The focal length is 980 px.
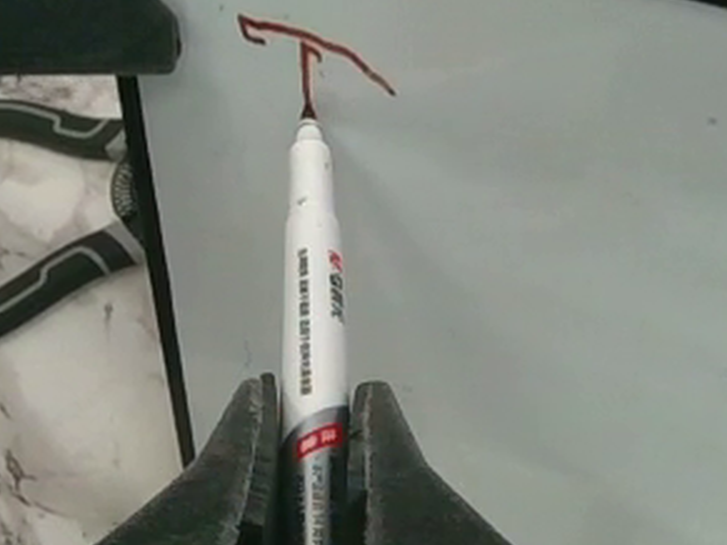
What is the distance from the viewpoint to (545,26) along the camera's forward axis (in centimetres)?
15.8

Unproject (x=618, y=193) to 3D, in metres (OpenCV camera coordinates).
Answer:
(0.045, -0.014, 0.171)

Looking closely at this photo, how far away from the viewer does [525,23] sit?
160 mm

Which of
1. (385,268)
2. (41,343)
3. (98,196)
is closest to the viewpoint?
(385,268)

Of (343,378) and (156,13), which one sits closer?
(343,378)

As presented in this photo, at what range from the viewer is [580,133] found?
0.167 metres

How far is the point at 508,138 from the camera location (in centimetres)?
17.6

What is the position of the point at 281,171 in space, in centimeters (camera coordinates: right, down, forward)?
(-1.8, -2.2, 21.1)

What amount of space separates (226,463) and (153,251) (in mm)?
148

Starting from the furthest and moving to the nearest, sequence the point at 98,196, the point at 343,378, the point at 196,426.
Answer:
1. the point at 98,196
2. the point at 196,426
3. the point at 343,378

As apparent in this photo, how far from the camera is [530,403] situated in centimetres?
21.5

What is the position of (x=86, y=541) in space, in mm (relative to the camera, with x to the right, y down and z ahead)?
(-97, 94, 340)

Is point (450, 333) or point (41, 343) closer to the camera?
point (450, 333)

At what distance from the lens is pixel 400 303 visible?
0.715 feet

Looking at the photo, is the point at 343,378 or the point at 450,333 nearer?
the point at 343,378

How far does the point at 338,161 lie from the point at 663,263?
6.8cm

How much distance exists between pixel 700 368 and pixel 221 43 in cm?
11.3

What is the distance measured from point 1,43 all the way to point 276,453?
0.108 m

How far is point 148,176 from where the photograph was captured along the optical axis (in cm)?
23.2

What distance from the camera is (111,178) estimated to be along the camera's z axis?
413mm

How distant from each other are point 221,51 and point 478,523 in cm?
13.4

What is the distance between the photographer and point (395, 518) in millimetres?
92
